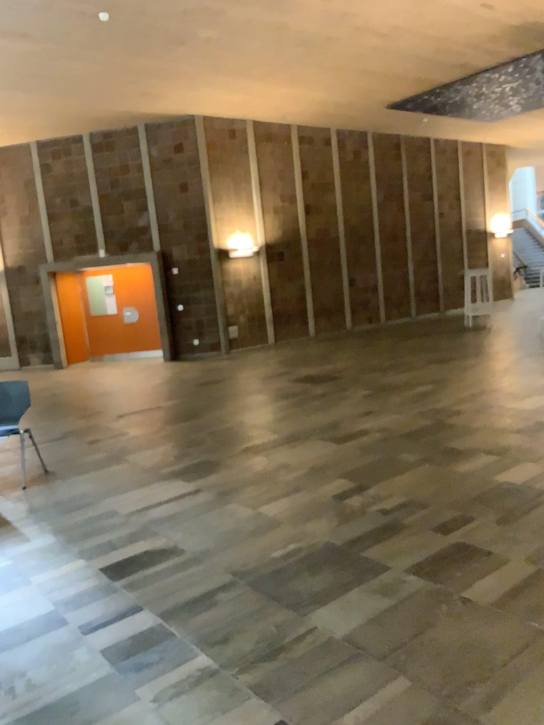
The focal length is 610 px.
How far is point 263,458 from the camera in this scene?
16.1 ft

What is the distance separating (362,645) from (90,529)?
2.06m

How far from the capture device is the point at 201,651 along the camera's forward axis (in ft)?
8.05

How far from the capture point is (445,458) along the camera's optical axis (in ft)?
14.8

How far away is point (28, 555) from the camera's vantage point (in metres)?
3.54

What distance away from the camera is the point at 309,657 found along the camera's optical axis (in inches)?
92.8

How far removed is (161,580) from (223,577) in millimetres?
318

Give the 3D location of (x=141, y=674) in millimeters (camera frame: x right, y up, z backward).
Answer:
(-508, -1214, -2350)

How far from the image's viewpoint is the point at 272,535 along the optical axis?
349cm

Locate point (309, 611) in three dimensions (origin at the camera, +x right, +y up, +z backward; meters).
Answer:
(0.16, -1.11, -2.67)

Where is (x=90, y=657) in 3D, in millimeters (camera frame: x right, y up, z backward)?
(-746, -1213, -2484)

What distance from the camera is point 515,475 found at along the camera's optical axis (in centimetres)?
402

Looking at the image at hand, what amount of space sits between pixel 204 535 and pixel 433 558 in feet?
4.34

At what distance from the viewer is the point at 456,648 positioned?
7.63 ft

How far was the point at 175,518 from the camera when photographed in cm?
387

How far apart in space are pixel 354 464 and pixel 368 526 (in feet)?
3.69
